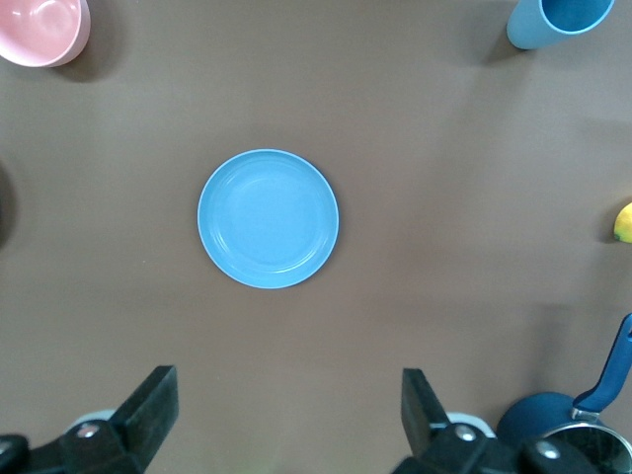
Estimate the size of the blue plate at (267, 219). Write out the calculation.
Actual span: about 20.5 cm
Edge pixels: (197, 219), (339, 219)
Apparent span = 339 - 197 = 142 px
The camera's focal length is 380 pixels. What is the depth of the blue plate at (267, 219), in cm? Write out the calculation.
Depth = focal length * actual span / apparent span = 380 * 20.5 / 142 = 54.9 cm
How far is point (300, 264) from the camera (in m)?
0.568
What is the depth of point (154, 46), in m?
0.521
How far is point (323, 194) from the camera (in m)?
0.542
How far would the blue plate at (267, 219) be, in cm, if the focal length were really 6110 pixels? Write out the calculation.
Depth = focal length * actual span / apparent span = 6110 * 20.5 / 142 = 882.1 cm
